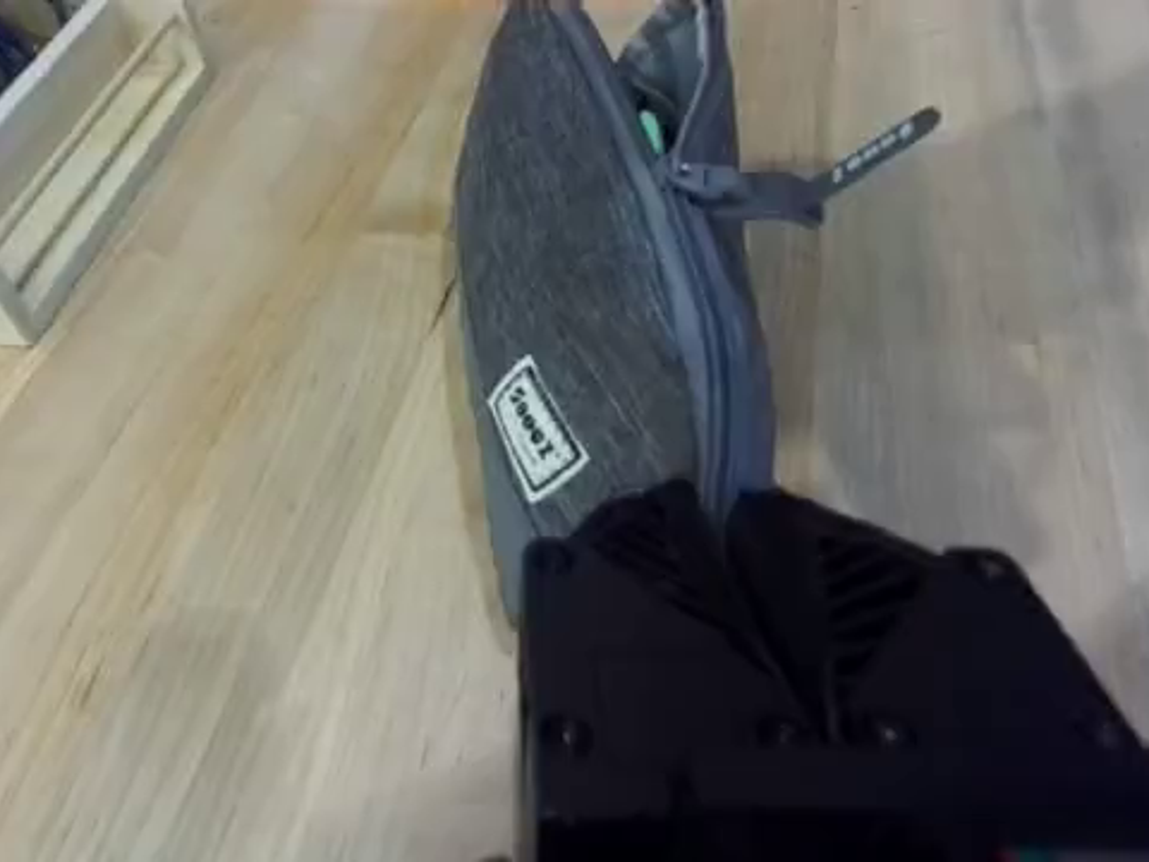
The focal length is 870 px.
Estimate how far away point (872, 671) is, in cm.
10.8
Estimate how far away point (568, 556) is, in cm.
13.9
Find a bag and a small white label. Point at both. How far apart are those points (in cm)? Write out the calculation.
Bag: pixel (604, 192), depth: about 23.4 cm
Small white label: pixel (546, 453), depth: about 22.9 cm
Gap in the image plane: about 7.2 cm
Depth gap = 23.4 - 22.9 = 0.5 cm
Distance = sqrt(gap in the image plane^2 + depth gap^2) = sqrt(7.2^2 + 0.5^2) = 7.2 cm
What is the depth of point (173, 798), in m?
0.227
